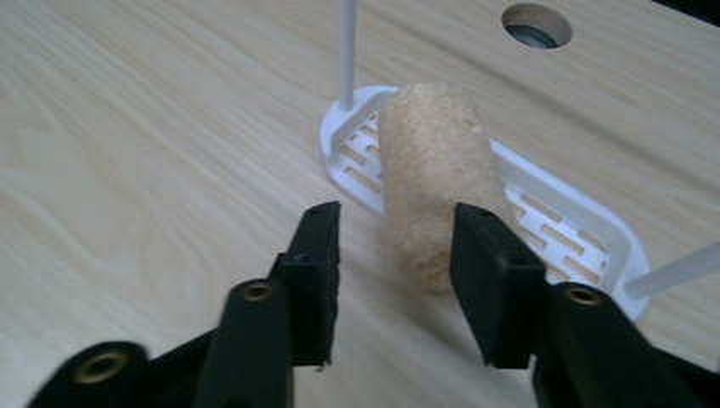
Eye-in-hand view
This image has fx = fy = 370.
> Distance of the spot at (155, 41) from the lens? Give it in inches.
9.3 in
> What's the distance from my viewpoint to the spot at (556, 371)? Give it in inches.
2.6 in
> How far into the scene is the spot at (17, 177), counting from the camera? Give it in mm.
186 mm
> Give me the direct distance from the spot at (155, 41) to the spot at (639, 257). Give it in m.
0.295 m
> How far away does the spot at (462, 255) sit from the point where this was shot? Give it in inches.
3.6 in
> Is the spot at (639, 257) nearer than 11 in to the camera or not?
Yes
